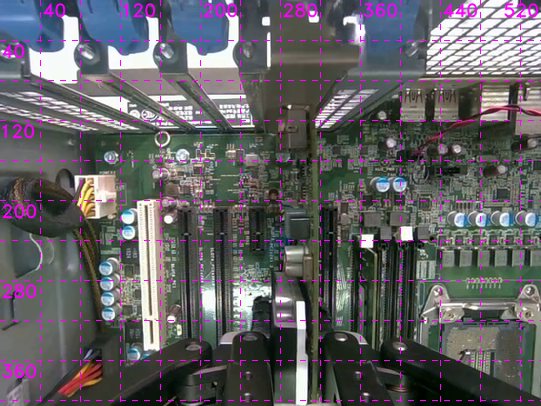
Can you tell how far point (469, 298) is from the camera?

20.0 cm.

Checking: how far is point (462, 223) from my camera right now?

18.9 cm.

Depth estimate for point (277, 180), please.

19.4 cm.

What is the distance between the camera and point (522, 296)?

19.9 cm.

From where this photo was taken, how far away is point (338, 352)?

9.3 cm.

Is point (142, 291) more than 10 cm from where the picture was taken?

Yes.

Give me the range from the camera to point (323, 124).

16.8 cm.

